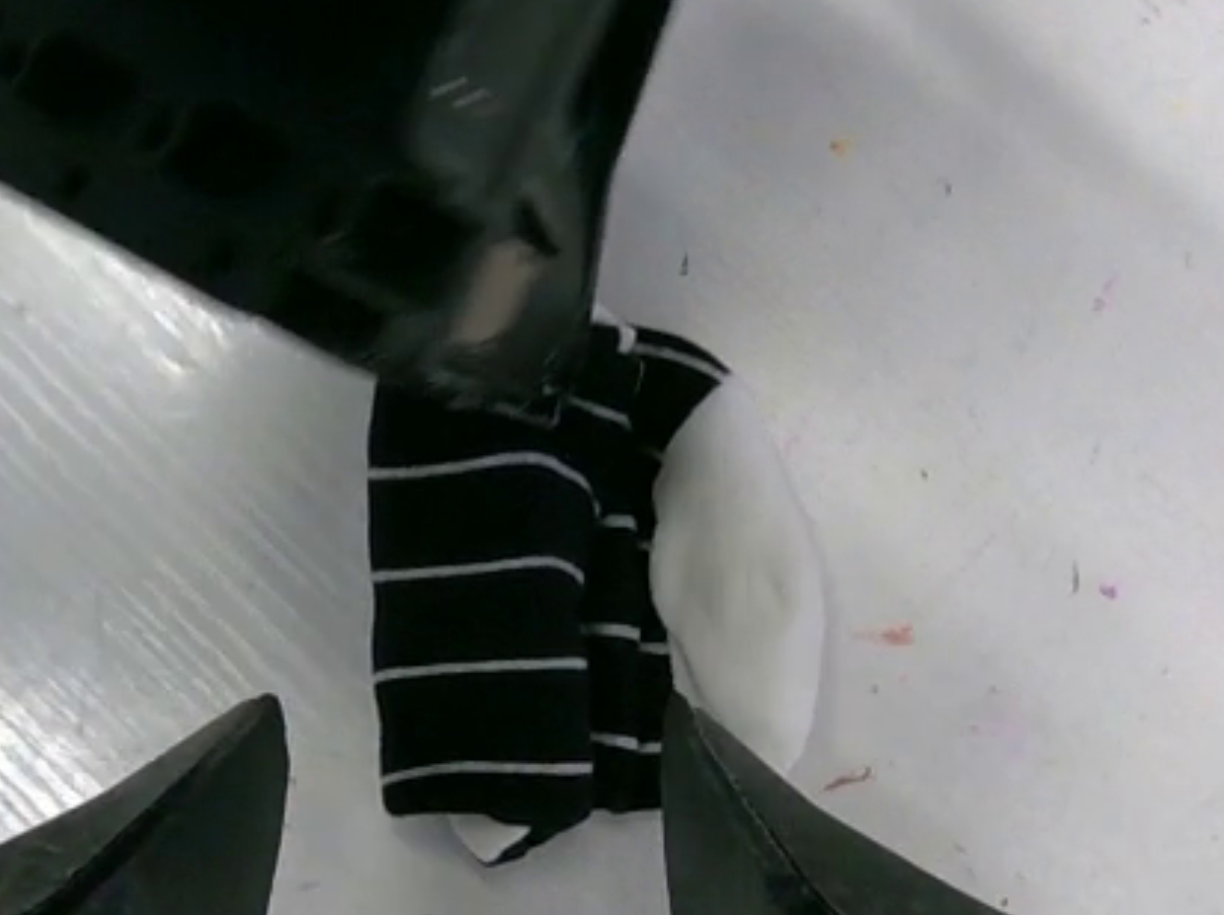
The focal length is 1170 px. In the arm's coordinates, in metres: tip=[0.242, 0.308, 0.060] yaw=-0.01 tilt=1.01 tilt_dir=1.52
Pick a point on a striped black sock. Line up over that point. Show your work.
Striped black sock: at (523, 655)
Going straight down, the gripper lands at: (462, 735)
Offset right in the picture ≈ 0.009 m
Offset up in the picture ≈ 0.012 m
Picture right, in the arm's axes = (cos(yaw), sin(yaw)) = (cos(-0.01), sin(-0.01)) = (1.000, -0.010)
Picture up, in the arm's axes = (-sin(yaw), cos(yaw)) = (0.010, 1.000)
Move = offset right × picture right + offset up × picture up = 0.009 × (1.000, -0.010) + 0.012 × (0.010, 1.000) = (0.009, 0.012) m
New position = tip + move = (0.242, 0.308) + (0.009, 0.012) = (0.251, 0.320) m
Distance to move = √(0.009² + 0.012²) = 0.015 m
Lined up before the move (within 0.02 m)? 0.015 < 0.02, so yes
